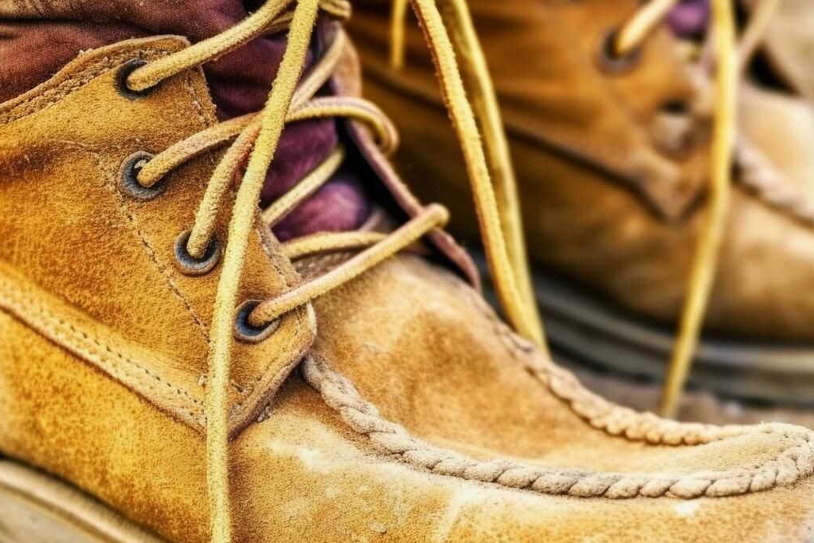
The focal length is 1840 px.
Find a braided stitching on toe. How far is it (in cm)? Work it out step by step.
Position in the image: (565, 477)
Edge pixels: (307, 378), (810, 472)
Apparent span = √((810 - 307)² + (472 - 378)²) = 512 px
True span ≈ 12.7 cm
Distance from the camera = focal length · true span / apparent span = 1840 · 12.7 / 512 = 45.6 cm
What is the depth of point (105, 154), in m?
0.467
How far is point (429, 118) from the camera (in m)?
0.641
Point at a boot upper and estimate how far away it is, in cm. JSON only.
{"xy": [317, 401], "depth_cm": 47.4}
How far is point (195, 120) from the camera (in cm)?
46.4
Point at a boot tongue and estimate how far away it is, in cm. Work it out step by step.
Position in the image: (295, 143)
Edge pixels: (216, 0), (339, 230)
Apparent span = √((339 - 216)² + (230 - 0)²) = 261 px
True span ≈ 6.9 cm
Distance from the camera = focal length · true span / apparent span = 1840 · 6.9 / 261 = 48.6 cm
